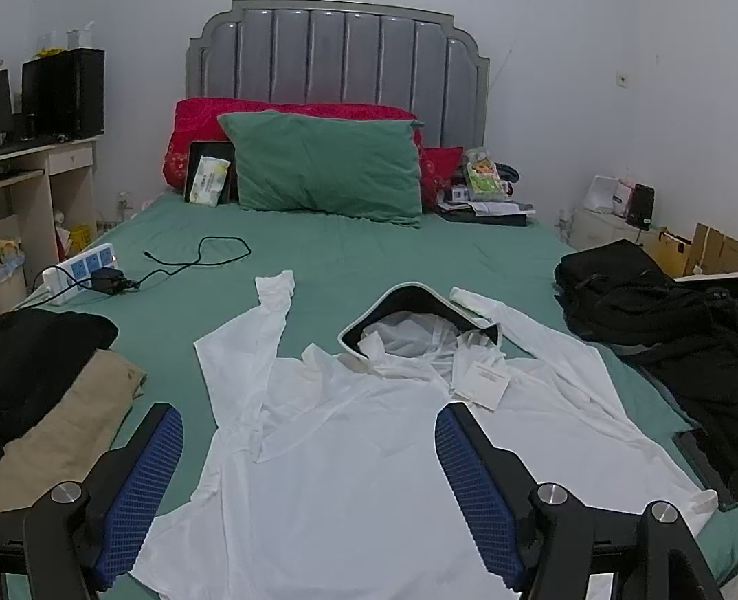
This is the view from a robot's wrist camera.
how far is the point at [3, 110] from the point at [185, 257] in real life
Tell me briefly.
Somewhere around 1.44 meters.
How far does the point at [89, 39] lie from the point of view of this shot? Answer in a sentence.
That's 1.41 meters.
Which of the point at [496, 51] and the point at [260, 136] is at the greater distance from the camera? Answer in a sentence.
The point at [496, 51] is further.
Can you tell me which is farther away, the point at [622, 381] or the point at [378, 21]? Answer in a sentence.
The point at [378, 21] is the farther one.
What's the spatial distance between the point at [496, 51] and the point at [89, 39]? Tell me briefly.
About 2.05 meters apart.
